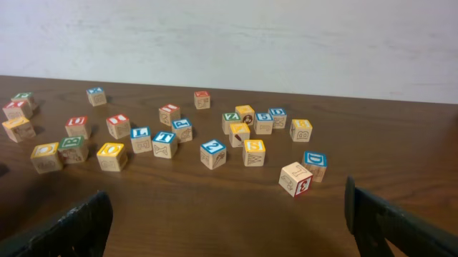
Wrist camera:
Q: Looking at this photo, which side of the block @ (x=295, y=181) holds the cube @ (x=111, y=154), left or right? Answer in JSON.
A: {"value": "left"}
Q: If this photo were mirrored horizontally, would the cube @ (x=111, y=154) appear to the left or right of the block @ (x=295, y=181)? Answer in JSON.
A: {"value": "right"}
